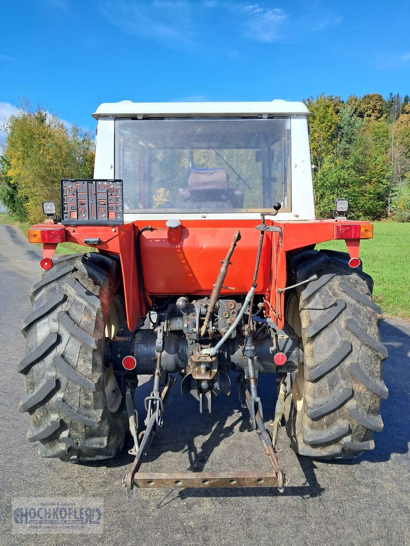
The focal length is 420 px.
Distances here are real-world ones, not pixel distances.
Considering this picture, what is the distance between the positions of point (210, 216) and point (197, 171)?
43cm

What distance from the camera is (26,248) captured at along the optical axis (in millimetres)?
21094

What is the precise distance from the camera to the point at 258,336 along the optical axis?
3.23 m

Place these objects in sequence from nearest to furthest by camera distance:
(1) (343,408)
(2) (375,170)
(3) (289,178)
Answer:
(1) (343,408) → (3) (289,178) → (2) (375,170)

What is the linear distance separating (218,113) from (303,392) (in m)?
2.32

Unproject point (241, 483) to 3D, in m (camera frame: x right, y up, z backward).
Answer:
(0.20, -1.16, -2.31)

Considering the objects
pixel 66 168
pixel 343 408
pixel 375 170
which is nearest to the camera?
pixel 343 408

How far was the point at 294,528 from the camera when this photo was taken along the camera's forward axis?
2510mm

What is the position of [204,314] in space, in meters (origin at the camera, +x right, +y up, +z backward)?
(0.00, -0.30, -3.04)

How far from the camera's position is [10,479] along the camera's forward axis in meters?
3.03

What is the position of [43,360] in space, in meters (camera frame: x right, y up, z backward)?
(-1.05, -0.57, -2.73)

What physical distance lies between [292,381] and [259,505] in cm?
96

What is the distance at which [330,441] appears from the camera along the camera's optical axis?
276 cm

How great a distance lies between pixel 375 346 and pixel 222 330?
101 cm

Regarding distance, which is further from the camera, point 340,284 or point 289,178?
point 289,178

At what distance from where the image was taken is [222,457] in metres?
3.26

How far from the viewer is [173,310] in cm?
348

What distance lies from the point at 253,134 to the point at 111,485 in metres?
2.89

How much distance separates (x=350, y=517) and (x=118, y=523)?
56.3 inches

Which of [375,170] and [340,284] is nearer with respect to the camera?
[340,284]

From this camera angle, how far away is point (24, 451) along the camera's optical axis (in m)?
3.40

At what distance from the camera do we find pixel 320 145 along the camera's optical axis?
142ft
